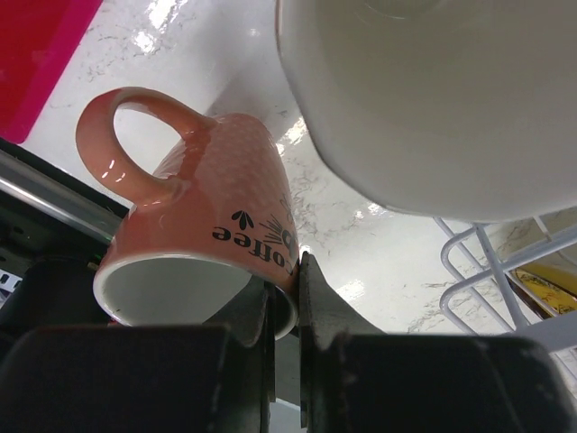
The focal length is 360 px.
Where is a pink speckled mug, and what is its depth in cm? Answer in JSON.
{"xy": [207, 225], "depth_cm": 10.4}
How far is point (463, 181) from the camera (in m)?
0.078
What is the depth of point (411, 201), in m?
0.075
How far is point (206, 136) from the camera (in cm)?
13.9
